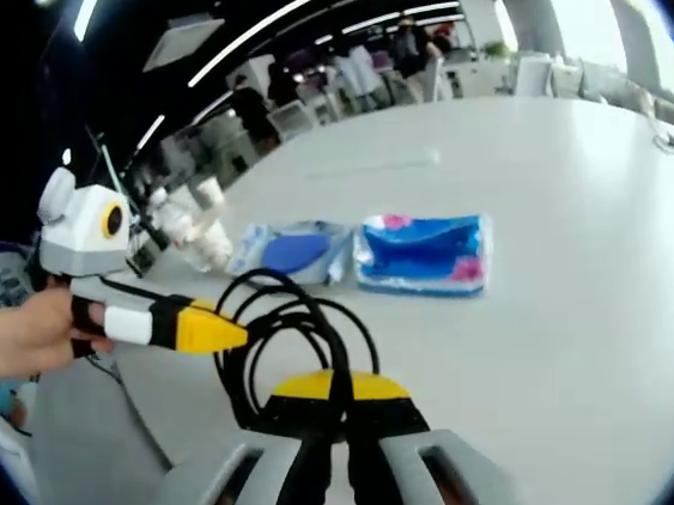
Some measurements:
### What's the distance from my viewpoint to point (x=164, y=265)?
about 58.5 cm

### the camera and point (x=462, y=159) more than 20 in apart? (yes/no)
no

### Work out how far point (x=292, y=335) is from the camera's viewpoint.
about 24.8 cm

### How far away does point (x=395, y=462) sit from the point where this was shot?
about 4.4 cm

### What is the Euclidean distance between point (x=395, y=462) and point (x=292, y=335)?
about 21.6 cm

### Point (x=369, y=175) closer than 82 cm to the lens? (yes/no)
yes

